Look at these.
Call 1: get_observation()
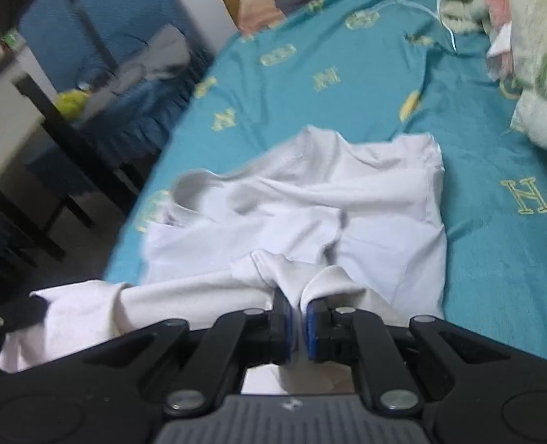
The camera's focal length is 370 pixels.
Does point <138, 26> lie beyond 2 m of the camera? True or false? False.
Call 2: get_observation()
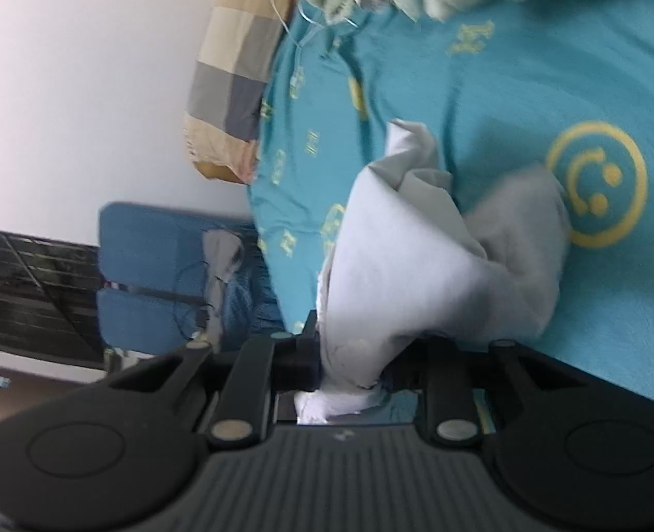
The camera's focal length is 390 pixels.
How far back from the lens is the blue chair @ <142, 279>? 1.443 m.
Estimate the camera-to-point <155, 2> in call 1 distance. 1.120 m.
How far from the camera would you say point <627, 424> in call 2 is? 0.048 m.
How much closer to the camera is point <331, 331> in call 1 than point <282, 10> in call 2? 0.687 m.
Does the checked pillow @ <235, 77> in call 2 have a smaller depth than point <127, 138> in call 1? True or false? True.
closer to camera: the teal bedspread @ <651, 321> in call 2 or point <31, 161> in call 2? The teal bedspread @ <651, 321> in call 2.
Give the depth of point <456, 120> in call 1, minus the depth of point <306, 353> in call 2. 0.277 m.
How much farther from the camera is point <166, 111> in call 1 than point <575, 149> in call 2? 0.885 m.
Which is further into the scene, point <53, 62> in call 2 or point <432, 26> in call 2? Point <53, 62> in call 2.
